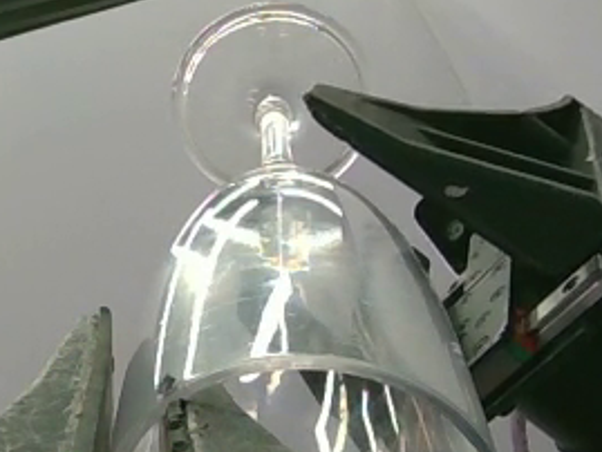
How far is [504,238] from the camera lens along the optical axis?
9.22 inches

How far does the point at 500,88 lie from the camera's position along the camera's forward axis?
1084 millimetres

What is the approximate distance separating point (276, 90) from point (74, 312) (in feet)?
1.904

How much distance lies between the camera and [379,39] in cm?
109.2

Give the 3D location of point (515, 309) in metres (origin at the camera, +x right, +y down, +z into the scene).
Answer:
(0.057, 0.023, 0.249)

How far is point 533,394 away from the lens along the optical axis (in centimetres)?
27.0

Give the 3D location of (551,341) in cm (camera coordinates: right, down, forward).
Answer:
(6.6, 3.1, 25.1)

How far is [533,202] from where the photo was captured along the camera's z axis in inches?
9.01

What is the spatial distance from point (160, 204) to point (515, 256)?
681 millimetres

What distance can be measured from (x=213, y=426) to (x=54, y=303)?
737 millimetres

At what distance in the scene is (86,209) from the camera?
849 millimetres

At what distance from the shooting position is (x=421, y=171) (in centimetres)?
22.9

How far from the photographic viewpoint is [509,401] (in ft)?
0.876

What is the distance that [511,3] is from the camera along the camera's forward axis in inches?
40.02

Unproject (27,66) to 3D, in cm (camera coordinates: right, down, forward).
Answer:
(-27.8, -16.4, 86.9)
